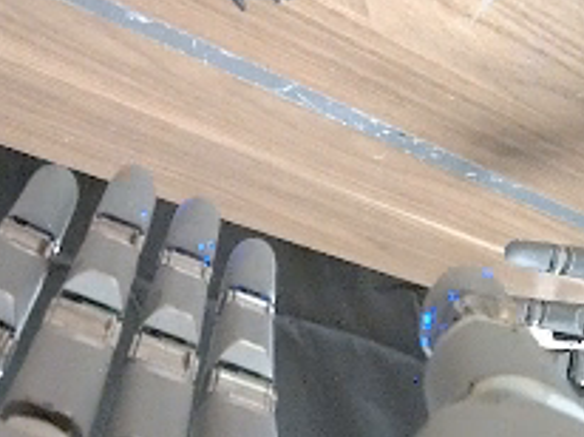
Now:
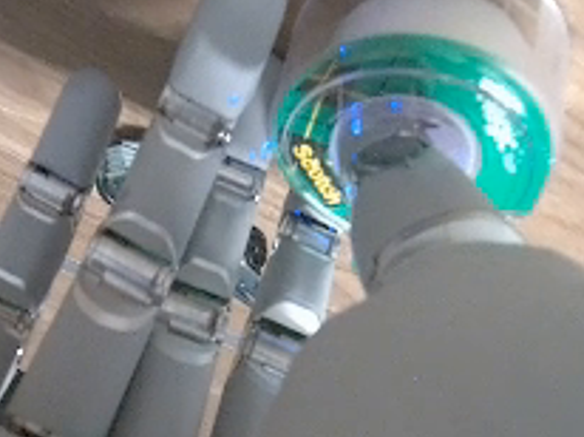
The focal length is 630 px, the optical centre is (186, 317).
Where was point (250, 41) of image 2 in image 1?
out of view
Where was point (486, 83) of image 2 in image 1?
out of view
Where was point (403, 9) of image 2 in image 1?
out of view
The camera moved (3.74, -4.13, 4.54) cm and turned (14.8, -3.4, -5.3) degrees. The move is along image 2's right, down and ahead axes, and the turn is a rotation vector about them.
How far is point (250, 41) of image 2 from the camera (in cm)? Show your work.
In image 1: out of view, so can't triangulate
Depth by eye ~ 11.0 cm
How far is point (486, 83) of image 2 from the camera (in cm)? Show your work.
In image 1: out of view, so can't triangulate
Depth by eye ~ 10.2 cm
